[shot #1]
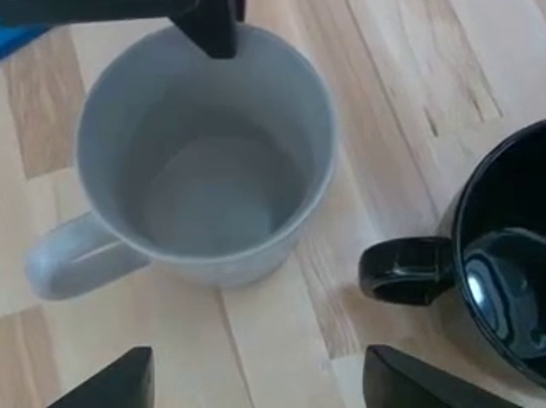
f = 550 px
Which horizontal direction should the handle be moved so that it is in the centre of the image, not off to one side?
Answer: Right
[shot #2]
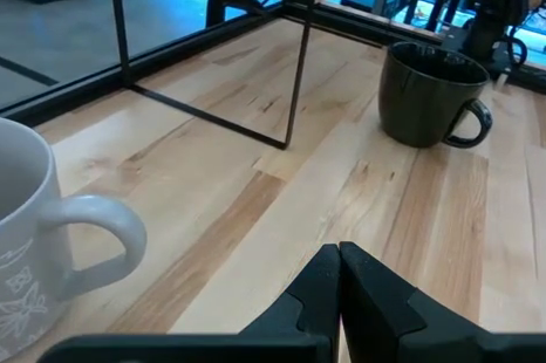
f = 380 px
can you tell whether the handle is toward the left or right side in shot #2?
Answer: Right
